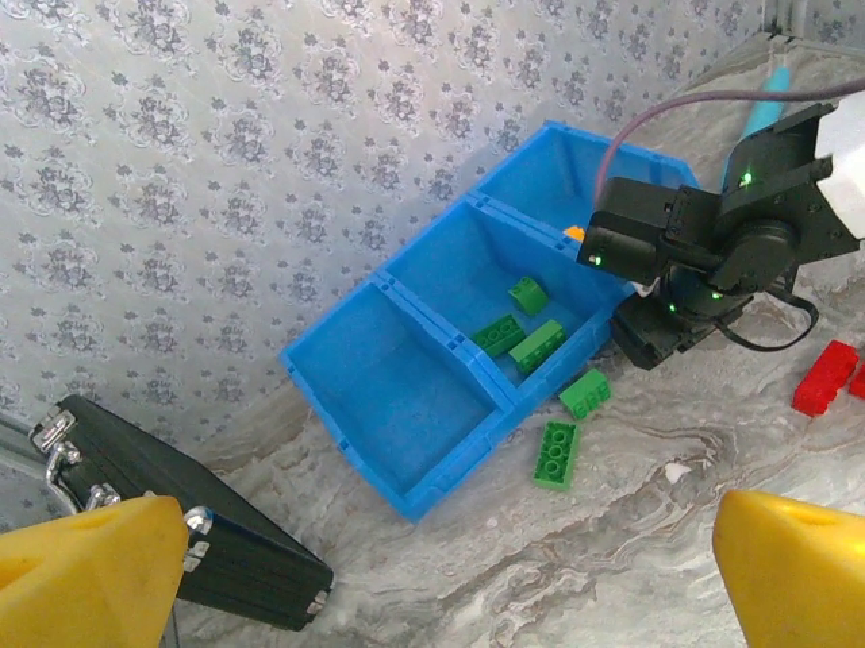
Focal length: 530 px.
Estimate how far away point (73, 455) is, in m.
0.485
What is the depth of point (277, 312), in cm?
71.0
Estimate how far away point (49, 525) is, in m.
0.078
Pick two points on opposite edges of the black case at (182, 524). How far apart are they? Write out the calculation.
Real size ≈ 34.0 cm
Edge pixels: (46, 415), (305, 623)
Size in the image = √((305 - 46)² + (623 - 415)²) = 332 px
